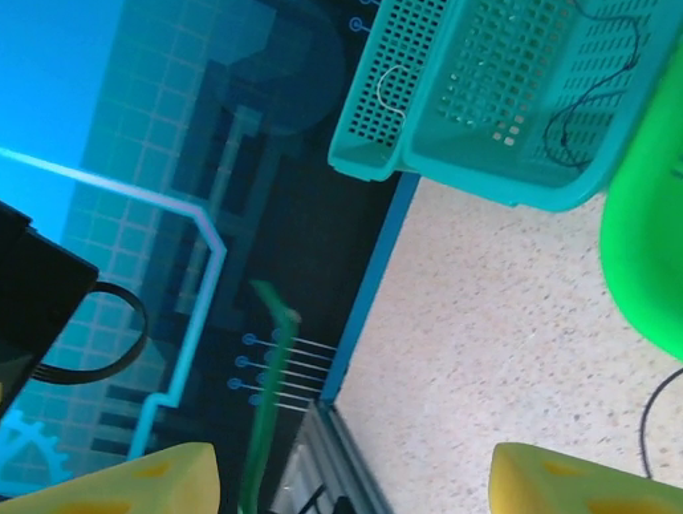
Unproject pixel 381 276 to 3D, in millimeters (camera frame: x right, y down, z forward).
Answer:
(55, 28, 716)

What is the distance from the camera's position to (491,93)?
0.46 metres

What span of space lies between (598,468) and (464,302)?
1.414 feet

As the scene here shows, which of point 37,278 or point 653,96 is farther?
point 653,96

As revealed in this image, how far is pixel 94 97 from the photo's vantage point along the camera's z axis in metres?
0.65

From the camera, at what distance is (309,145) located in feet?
2.38

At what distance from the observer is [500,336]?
17.12 inches

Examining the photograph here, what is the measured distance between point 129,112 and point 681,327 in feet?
2.12

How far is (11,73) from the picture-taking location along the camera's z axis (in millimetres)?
617

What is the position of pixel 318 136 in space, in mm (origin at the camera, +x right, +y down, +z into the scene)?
(-31, -167, 727)

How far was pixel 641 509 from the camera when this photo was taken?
68 mm

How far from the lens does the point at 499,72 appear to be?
45.9 centimetres

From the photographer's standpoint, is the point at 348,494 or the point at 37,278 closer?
the point at 37,278

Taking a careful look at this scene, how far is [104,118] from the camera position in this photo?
2.141 ft

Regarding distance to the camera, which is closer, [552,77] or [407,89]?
[552,77]

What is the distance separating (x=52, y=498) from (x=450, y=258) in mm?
502

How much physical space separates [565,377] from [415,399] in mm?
199

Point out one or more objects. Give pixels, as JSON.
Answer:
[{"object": "thin green strand", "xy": [265, 405]}, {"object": "loose dark cable", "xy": [645, 419]}]
